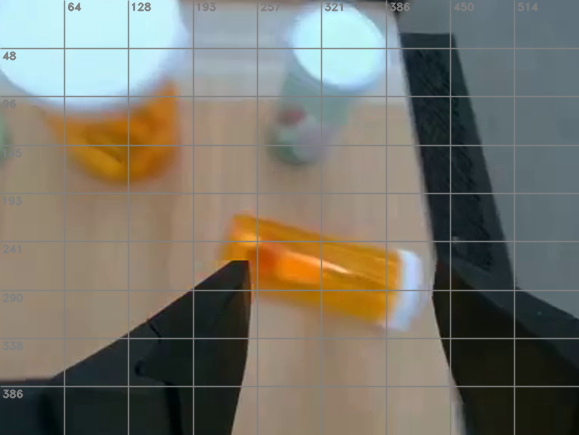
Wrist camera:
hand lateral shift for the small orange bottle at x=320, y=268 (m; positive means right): -0.002
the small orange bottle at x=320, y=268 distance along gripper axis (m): 0.054
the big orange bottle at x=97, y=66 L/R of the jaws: left
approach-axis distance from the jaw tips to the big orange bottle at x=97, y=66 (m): 0.014
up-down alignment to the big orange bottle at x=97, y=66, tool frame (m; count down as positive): -0.045
